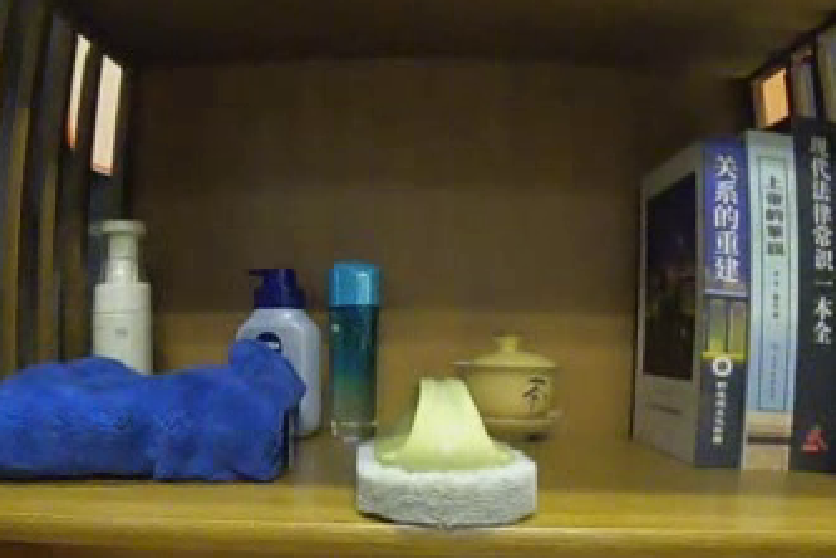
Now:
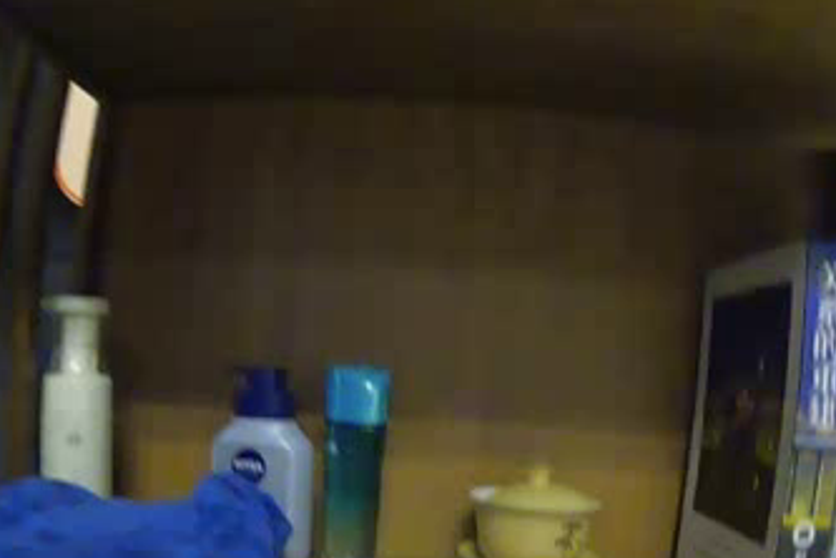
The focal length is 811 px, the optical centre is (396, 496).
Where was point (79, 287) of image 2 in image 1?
[119, 214]
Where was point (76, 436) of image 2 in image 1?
[122, 329]
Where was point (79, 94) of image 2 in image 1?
[110, 65]
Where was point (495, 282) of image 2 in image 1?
[463, 198]
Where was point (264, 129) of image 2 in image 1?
[263, 84]
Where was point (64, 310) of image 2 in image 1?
[109, 231]
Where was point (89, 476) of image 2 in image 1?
[134, 359]
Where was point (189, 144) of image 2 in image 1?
[199, 101]
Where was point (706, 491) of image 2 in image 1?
[651, 355]
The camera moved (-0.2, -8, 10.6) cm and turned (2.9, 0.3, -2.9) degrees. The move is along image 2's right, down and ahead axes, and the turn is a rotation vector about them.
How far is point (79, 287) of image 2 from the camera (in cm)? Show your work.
Match in image 1: (119, 214)
Lens distortion: too large to triangulate
Estimated depth ≈ 53.4 cm
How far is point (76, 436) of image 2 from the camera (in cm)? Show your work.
Match in image 1: (122, 329)
Lens distortion: too large to triangulate
Estimated depth ≈ 48.1 cm
